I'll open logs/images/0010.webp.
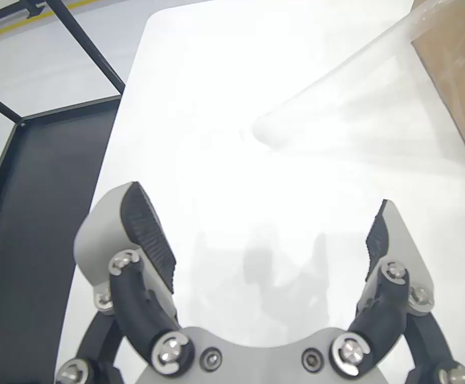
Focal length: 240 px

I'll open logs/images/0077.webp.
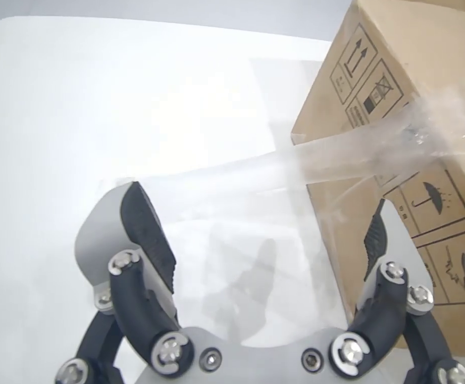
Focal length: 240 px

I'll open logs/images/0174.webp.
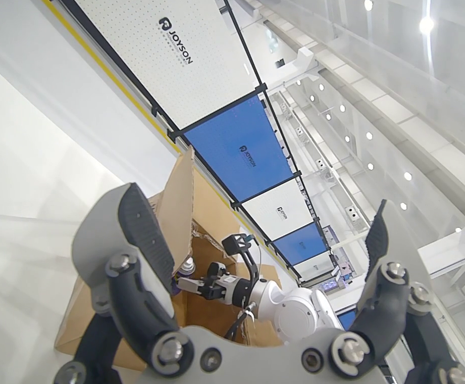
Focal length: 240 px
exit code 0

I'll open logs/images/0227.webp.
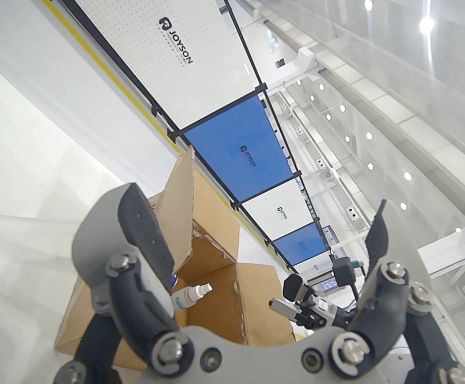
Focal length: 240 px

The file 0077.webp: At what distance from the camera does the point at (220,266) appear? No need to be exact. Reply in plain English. The point at (220,266) lies at roughly 23 cm from the camera.
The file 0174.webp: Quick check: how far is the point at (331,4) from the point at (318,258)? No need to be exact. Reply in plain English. The segment joining the point at (331,4) and the point at (318,258) has a length of 678 cm.
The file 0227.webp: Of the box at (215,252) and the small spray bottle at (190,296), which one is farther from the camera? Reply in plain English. Of the small spray bottle at (190,296) and the box at (215,252), the camera is farther from the box.
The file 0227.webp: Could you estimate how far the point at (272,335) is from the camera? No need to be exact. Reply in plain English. The camera sees the point at (272,335) at a depth of 54 cm.
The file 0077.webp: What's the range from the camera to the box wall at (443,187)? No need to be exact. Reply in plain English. The box wall at (443,187) appears at a camera distance of 11 cm.
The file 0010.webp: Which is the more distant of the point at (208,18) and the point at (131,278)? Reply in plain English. Between the point at (208,18) and the point at (131,278), the one lying at greater depth is the point at (208,18).
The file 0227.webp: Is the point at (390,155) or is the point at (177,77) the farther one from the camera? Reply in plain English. Of the pair the point at (390,155) and the point at (177,77), the one farther out is the point at (390,155).
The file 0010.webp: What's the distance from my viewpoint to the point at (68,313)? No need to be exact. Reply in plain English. The z-distance from the camera to the point at (68,313) is 24 cm.
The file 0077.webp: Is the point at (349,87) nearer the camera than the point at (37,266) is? yes
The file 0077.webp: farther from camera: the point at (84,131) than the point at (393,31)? yes
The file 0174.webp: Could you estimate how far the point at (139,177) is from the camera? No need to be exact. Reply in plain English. The scene depth at the point at (139,177) is 188 cm.
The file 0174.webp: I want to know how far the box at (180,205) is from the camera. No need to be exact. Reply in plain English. The z-distance from the camera to the box at (180,205) is 35 cm.
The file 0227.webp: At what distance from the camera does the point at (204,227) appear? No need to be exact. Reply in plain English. The distance between the lens and the point at (204,227) is 57 cm.
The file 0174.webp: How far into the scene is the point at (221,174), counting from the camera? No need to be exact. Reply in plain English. From the lens, the point at (221,174) is about 332 cm away.
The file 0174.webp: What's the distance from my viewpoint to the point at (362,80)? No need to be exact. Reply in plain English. The point at (362,80) has a depth from the camera of 638 cm.
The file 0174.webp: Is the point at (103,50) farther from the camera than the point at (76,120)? yes
